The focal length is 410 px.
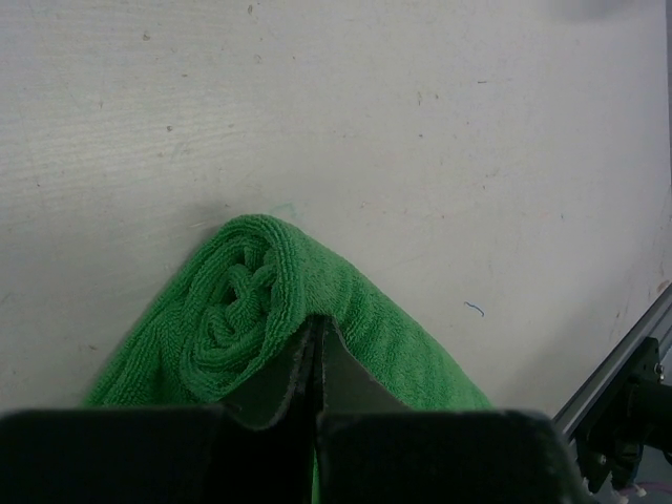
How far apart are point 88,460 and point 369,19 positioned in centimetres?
21.6

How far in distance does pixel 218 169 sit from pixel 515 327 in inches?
9.37

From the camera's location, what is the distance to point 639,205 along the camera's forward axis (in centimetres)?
44.9

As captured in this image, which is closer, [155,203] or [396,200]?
[155,203]

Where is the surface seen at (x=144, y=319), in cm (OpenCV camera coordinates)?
(-6.8, 2.2, 14.0)

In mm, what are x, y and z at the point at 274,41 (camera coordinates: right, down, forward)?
(-28, -89, 169)

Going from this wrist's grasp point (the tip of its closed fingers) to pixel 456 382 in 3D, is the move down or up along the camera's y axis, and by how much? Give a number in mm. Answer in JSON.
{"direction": "down", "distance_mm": 30}

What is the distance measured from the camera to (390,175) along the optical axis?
21.3 cm

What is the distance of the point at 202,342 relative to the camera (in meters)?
0.138

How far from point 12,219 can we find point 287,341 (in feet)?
0.290

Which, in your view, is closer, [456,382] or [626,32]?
[456,382]

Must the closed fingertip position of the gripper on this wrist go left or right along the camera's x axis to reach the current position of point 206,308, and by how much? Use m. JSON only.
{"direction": "left", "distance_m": 0.041}

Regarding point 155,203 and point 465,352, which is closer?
point 155,203

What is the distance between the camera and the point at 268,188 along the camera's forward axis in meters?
0.170

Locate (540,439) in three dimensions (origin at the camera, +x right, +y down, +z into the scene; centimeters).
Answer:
(1.6, 1.5, 3.2)

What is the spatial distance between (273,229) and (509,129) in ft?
0.697

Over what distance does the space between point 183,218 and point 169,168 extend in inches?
0.73

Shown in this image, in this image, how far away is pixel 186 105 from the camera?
14.8 cm

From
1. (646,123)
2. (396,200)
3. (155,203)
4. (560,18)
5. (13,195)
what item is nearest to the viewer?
(13,195)

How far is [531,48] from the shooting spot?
0.965 ft

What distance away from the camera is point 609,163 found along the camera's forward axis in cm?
39.1

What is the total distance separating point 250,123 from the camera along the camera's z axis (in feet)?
0.537

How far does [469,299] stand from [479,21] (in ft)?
0.574

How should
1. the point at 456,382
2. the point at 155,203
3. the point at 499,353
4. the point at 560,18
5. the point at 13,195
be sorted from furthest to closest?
the point at 560,18 > the point at 499,353 > the point at 456,382 > the point at 155,203 > the point at 13,195

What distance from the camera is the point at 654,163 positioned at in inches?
18.75

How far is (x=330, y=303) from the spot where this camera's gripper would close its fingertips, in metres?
0.011

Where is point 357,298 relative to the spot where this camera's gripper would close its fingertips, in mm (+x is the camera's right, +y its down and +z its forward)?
(14, -8, 3)
